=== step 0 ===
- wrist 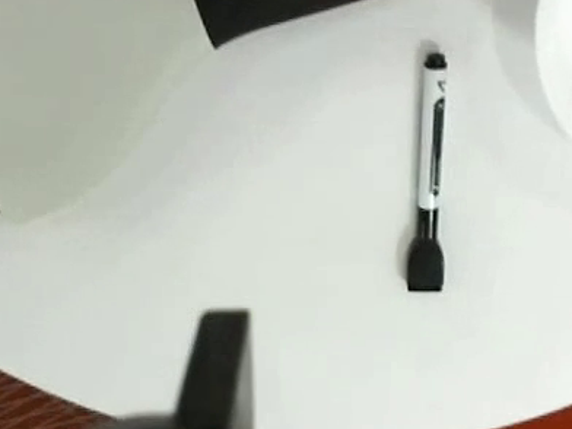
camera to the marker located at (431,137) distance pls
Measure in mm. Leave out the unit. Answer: 499
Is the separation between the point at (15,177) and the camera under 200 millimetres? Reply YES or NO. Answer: NO
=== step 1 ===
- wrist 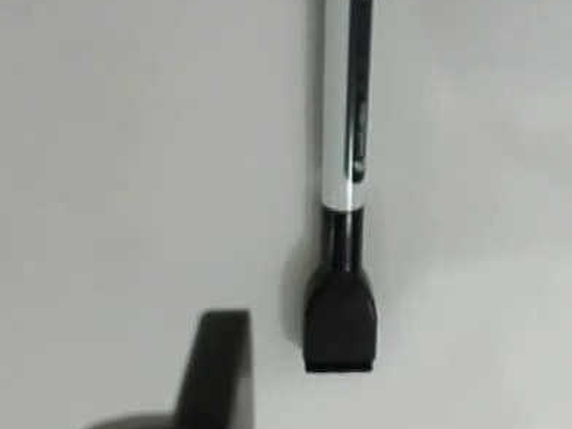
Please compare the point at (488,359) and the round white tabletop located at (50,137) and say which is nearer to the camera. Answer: round white tabletop located at (50,137)
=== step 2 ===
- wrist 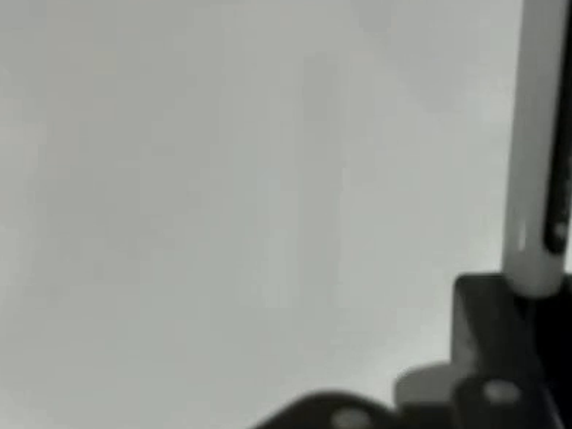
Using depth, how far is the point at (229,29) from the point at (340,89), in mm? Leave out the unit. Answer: 33
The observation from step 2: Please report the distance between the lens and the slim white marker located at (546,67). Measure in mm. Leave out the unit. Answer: 142
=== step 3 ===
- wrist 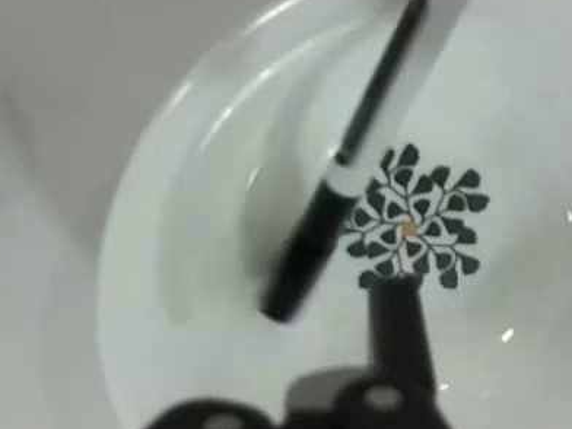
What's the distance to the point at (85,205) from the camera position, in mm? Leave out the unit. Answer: 280
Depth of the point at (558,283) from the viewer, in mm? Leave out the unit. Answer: 287
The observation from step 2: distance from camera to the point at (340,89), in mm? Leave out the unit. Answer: 279
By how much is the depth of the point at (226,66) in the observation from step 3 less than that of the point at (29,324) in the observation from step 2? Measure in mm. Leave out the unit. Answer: 106
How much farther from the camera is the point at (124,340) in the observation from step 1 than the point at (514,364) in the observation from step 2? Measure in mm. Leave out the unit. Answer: 141
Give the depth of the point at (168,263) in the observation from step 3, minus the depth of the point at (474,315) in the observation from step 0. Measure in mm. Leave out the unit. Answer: -309
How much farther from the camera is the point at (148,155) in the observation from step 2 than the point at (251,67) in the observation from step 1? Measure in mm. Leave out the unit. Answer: 47
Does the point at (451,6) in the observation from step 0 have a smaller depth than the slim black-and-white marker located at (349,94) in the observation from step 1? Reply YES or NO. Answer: NO
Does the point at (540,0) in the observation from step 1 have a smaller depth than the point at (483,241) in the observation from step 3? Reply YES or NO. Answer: YES
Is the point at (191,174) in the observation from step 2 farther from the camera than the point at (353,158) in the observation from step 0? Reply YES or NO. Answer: NO
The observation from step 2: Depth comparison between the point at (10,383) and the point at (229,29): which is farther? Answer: point at (10,383)
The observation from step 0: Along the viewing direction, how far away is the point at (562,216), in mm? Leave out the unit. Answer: 521
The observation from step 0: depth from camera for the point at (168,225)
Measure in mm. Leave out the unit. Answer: 529
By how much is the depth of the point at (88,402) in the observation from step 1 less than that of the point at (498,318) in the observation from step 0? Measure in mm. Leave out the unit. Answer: 264
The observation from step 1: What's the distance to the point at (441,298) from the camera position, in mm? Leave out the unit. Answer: 276
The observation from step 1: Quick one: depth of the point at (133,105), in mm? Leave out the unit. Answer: 245
